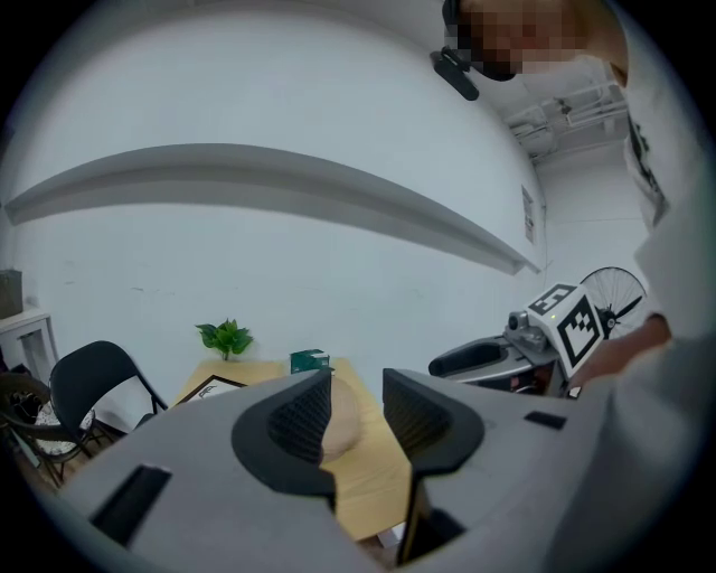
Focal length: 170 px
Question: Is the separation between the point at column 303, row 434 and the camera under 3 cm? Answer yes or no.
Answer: No.

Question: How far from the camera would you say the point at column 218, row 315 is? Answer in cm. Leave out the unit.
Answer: 53.5

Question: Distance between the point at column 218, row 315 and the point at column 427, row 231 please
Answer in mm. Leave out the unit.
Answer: 1068

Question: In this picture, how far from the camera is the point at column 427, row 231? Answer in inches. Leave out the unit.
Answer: 34.5

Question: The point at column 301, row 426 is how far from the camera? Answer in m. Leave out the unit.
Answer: 0.072

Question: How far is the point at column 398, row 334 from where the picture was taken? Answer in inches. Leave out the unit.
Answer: 33.8

